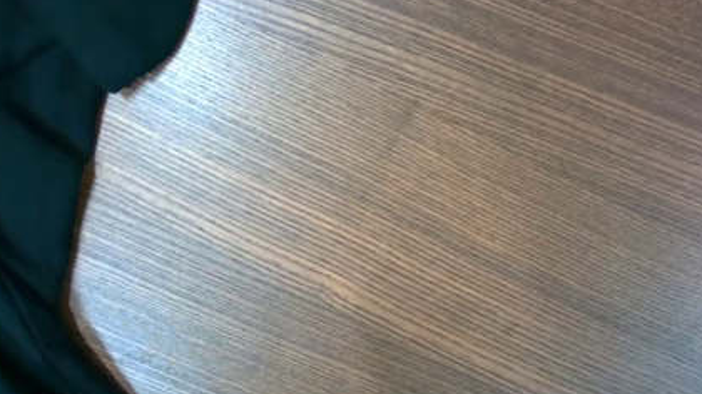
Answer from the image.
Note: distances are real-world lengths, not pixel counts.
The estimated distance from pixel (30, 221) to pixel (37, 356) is 0.06 meters.
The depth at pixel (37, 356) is 0.24 meters.
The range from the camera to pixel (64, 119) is 0.25 meters.
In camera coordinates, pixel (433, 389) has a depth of 0.26 meters.
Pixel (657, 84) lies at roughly 0.24 meters from the camera.
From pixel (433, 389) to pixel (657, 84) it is 0.17 meters.
